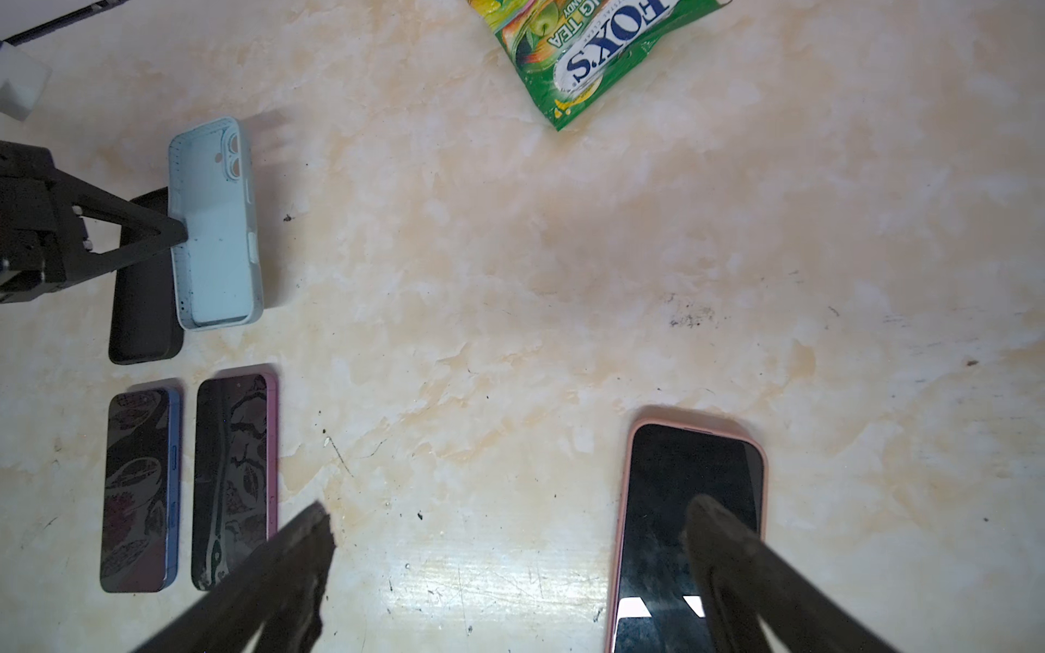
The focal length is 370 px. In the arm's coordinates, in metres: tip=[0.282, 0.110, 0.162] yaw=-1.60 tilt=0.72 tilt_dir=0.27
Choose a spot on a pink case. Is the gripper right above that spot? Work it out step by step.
Pink case: at (678, 469)
Going straight down, the gripper lands at: (561, 444)
Error right in the image ~ 0.067 m
Error up in the image ~ -0.010 m
Image right, in the arm's axes = (cos(yaw), sin(yaw)) = (cos(-1.60), sin(-1.60)) = (-0.029, -1.000)
Image up, in the arm's axes = (-sin(yaw), cos(yaw)) = (1.000, -0.029)
Move = error right * image right + error up * image up = 0.067 * (-0.029, -1.000) + (-0.010) * (1.000, -0.029) = (-0.012, -0.067) m
New position = tip + move = (0.282, 0.110) + (-0.012, -0.067) = (0.270, 0.043) m
Length of the move = sqrt((-0.012)**2 + (-0.067)**2) = 0.068 m
Lined up (within 0.02 m)? 0.068 >= 0.02, so no
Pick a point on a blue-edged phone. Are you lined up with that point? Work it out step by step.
Blue-edged phone: at (139, 488)
Going straight down, the gripper lands at: (561, 444)
Error right in the image ~ -0.342 m
Error up in the image ~ -0.038 m
Image right, in the arm's axes = (cos(yaw), sin(yaw)) = (cos(-1.60), sin(-1.60)) = (-0.029, -1.000)
Image up, in the arm's axes = (-sin(yaw), cos(yaw)) = (1.000, -0.029)
Move = error right * image right + error up * image up = -0.342 * (-0.029, -1.000) + (-0.038) * (1.000, -0.029) = (-0.028, 0.343) m
New position = tip + move = (0.282, 0.110) + (-0.028, 0.343) = (0.254, 0.453) m
Length of the move = sqrt((-0.028)**2 + 0.343**2) = 0.344 m
Lined up (within 0.02 m)? 0.344 >= 0.02, so no
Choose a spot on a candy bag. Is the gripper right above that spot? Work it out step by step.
Candy bag: at (594, 56)
Going straight down, the gripper lands at: (561, 444)
Error right in the image ~ 0.035 m
Error up in the image ~ 0.242 m
Image right, in the arm's axes = (cos(yaw), sin(yaw)) = (cos(-1.60), sin(-1.60)) = (-0.029, -1.000)
Image up, in the arm's axes = (-sin(yaw), cos(yaw)) = (1.000, -0.029)
Move = error right * image right + error up * image up = 0.035 * (-0.029, -1.000) + 0.242 * (1.000, -0.029) = (0.241, -0.042) m
New position = tip + move = (0.282, 0.110) + (0.241, -0.042) = (0.523, 0.068) m
Length of the move = sqrt(0.241**2 + (-0.042)**2) = 0.245 m
Lined up (within 0.02 m)? 0.245 >= 0.02, so no
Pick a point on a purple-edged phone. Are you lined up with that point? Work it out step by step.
Purple-edged phone: at (234, 480)
Going straight down, the gripper lands at: (561, 444)
Error right in the image ~ -0.247 m
Error up in the image ~ -0.028 m
Image right, in the arm's axes = (cos(yaw), sin(yaw)) = (cos(-1.60), sin(-1.60)) = (-0.029, -1.000)
Image up, in the arm's axes = (-sin(yaw), cos(yaw)) = (1.000, -0.029)
Move = error right * image right + error up * image up = -0.247 * (-0.029, -1.000) + (-0.028) * (1.000, -0.029) = (-0.021, 0.248) m
New position = tip + move = (0.282, 0.110) + (-0.021, 0.248) = (0.261, 0.358) m
Length of the move = sqrt((-0.021)**2 + 0.248**2) = 0.249 m
Lined up (within 0.02 m)? 0.249 >= 0.02, so no
